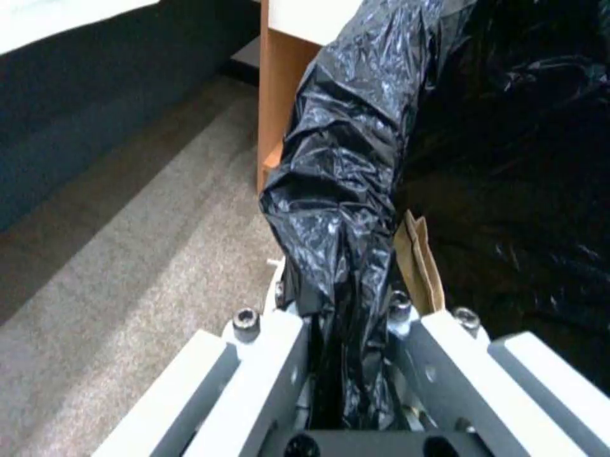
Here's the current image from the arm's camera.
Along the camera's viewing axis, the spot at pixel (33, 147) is 35.0 centimetres out.
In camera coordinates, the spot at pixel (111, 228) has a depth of 59.9 centimetres.
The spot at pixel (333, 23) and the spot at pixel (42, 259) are 57.8 centimetres apart.
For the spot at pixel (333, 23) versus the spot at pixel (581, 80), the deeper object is the spot at pixel (333, 23).
